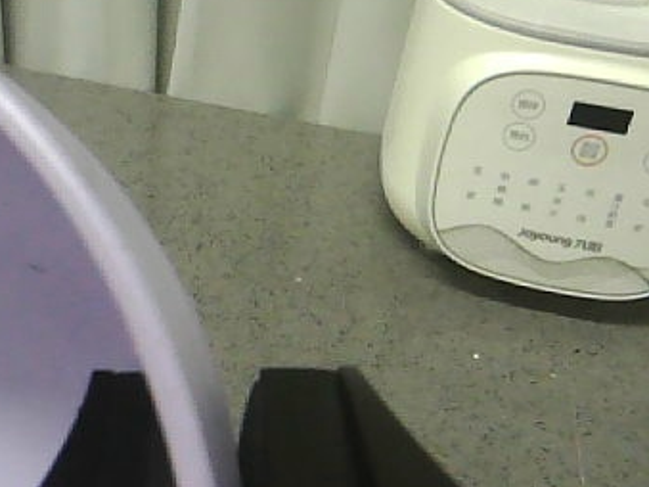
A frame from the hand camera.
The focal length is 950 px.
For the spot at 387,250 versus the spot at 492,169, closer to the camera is the spot at 492,169.
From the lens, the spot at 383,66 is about 28 inches away.
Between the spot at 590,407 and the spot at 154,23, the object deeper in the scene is the spot at 154,23.
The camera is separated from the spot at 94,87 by 29 inches.
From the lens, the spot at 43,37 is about 30 inches away.
